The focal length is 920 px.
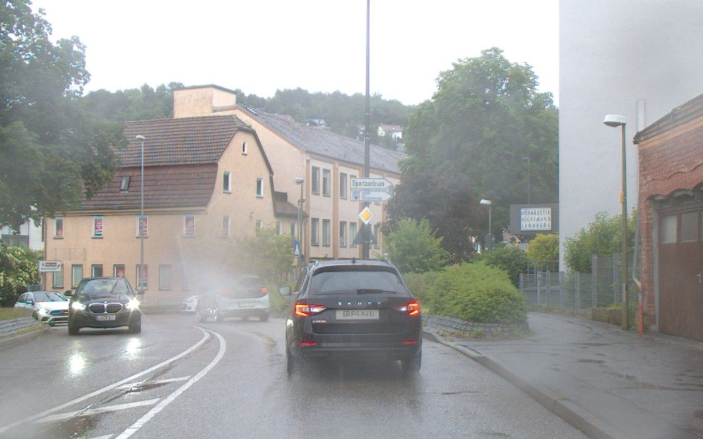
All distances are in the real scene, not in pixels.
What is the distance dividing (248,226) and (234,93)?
17.6 metres

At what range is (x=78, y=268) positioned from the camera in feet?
204

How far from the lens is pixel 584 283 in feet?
76.1

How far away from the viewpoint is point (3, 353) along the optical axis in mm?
16302

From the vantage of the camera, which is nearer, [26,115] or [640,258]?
[640,258]

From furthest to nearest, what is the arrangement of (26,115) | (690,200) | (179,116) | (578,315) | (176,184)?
(179,116) → (176,184) → (26,115) → (578,315) → (690,200)

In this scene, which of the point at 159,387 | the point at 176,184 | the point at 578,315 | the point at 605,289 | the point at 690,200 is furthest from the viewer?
the point at 176,184

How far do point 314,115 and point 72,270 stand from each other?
122 feet

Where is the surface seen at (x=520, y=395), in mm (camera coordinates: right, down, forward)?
(1834, 1822, 9898)

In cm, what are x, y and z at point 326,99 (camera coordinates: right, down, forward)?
(-78, -358, 2881)

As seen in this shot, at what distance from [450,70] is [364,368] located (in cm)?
5705

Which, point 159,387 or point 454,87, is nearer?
point 159,387

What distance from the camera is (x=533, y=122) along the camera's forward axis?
61.6 meters

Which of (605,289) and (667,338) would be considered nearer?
(667,338)

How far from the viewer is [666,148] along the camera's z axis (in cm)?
1592

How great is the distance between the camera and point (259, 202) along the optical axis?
6202 cm

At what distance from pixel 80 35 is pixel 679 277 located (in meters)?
24.9

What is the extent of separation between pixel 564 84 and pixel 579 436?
75.4 feet

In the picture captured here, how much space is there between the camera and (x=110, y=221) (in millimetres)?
59833

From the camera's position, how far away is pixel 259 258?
189 feet

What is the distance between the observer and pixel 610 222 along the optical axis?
24.0 meters

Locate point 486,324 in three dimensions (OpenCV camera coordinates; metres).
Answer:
(2.57, 1.91, 17.42)

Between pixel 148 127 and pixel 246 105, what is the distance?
10.2 metres
